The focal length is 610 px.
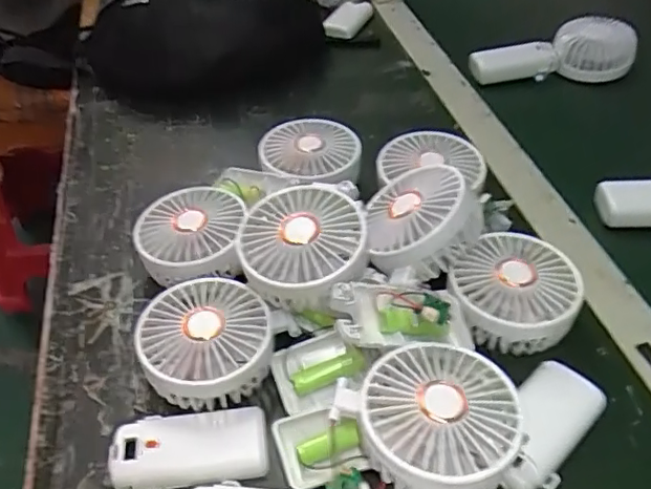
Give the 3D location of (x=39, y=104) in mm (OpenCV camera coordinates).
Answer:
(-561, -274, 1170)

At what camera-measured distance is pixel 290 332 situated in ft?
1.367

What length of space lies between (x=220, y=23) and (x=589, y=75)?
0.442 metres

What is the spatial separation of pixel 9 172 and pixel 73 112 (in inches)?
33.52

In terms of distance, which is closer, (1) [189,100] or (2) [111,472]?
(2) [111,472]

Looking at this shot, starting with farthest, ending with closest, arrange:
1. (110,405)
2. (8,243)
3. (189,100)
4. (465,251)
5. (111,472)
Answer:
(8,243)
(189,100)
(465,251)
(110,405)
(111,472)

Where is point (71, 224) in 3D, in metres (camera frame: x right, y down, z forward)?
(-0.226, -0.018, 0.532)

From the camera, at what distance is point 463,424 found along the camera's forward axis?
1.068 ft

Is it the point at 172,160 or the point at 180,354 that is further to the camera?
the point at 172,160

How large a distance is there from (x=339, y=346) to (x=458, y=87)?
0.436 meters

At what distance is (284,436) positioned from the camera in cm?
37.1

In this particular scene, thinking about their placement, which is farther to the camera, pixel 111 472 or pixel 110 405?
pixel 110 405

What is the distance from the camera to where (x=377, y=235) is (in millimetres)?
429

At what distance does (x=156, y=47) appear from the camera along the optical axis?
749 mm

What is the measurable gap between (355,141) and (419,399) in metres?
0.278

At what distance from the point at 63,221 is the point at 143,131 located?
0.483ft

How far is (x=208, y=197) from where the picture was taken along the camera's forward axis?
1.621 feet

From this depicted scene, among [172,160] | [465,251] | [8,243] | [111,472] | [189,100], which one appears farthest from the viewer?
[8,243]

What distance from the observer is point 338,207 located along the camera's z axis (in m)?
0.414

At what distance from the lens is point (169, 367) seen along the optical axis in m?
0.380

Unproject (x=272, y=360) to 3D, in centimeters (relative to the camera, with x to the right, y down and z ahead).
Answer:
(-3.5, 7.6, 40.0)

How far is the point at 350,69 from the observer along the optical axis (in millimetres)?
752

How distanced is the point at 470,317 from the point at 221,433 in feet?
0.584
